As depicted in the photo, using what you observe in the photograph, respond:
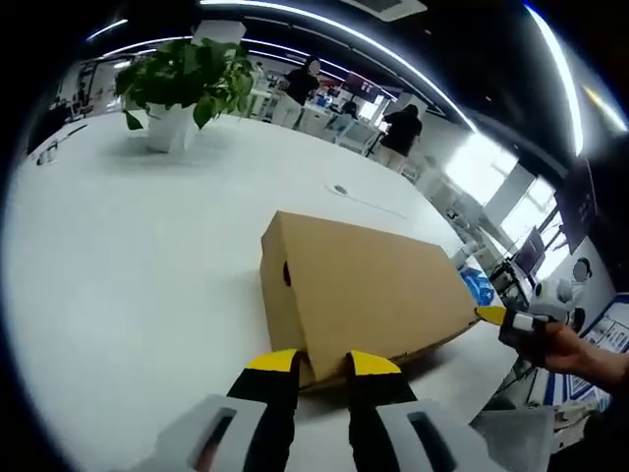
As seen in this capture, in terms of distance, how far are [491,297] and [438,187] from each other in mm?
4093

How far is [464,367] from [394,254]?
0.284 metres

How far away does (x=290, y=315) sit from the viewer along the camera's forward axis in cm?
13.9

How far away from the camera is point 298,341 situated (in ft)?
0.404

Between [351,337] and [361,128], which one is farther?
[361,128]

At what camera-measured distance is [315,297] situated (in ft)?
0.454

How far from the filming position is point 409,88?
11.793ft

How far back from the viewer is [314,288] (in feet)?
0.468

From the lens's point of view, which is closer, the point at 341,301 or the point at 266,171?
the point at 341,301

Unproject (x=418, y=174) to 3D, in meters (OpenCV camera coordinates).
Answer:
(1.579, -1.360, 3.025)

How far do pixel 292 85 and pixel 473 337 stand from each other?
2.714 metres

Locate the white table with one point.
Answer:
(118, 256)

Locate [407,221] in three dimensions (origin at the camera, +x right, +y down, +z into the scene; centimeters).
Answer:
(26.0, -10.6, 60.4)

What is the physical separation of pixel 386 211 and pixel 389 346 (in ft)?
1.651

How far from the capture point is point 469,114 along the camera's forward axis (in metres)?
2.871

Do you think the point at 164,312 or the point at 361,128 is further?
the point at 361,128

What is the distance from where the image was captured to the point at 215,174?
1.166ft

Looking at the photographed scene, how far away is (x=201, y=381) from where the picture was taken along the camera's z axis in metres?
0.136

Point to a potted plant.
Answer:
(177, 84)

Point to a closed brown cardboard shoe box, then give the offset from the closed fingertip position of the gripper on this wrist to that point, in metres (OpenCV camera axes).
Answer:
[364, 285], offset (0.035, -0.027, 0.038)
